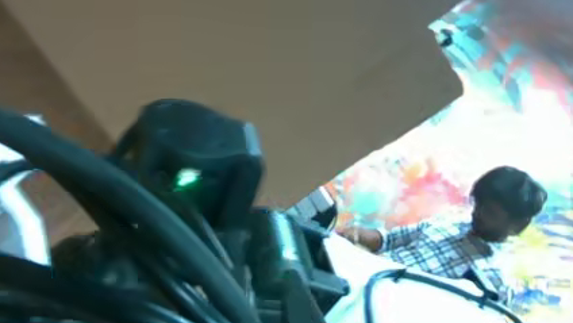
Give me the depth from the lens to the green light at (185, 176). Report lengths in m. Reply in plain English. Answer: I'd say 0.2 m.
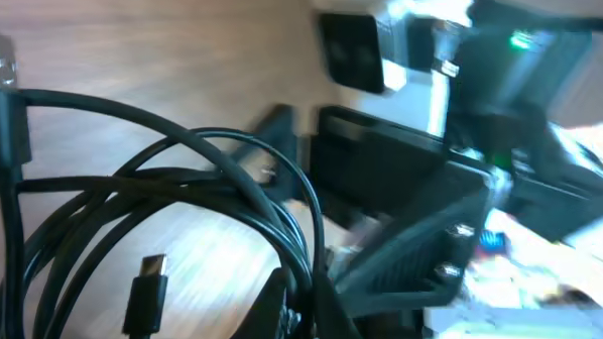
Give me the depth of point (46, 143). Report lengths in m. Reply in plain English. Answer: I'd say 0.2 m.
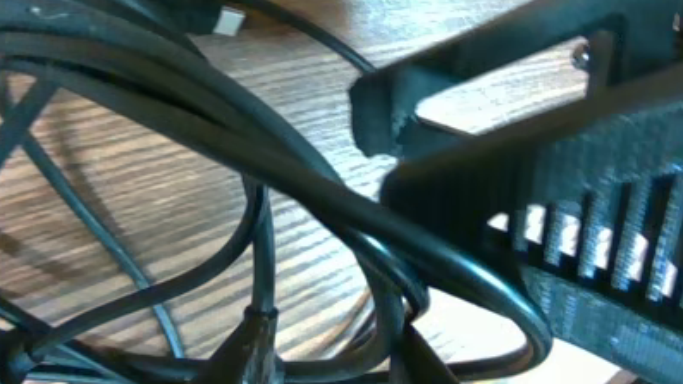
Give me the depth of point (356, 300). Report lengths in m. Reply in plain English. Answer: I'd say 0.2 m.
